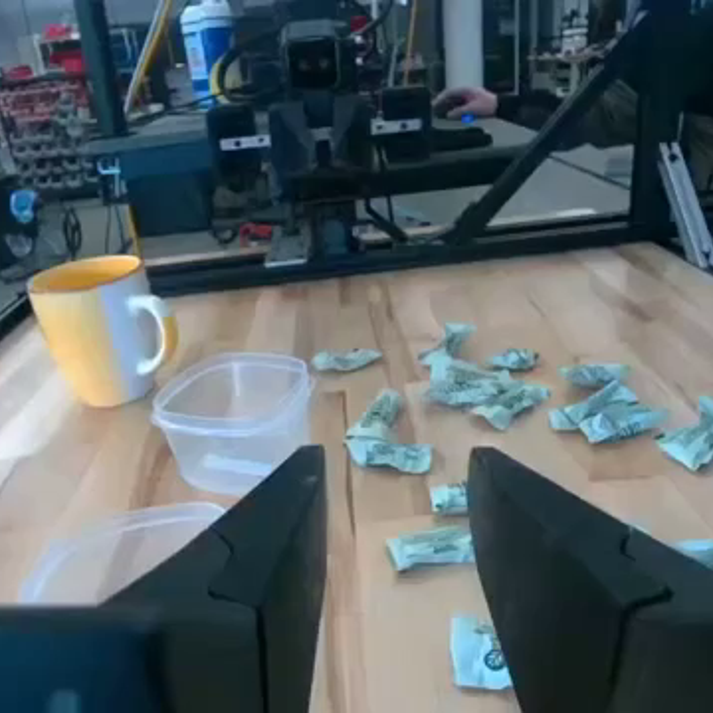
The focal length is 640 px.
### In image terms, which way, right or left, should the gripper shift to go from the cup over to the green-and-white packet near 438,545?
Right.

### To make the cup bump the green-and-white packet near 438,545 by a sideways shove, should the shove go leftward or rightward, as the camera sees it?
Rightward.

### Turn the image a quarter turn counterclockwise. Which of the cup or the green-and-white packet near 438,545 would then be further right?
The green-and-white packet.

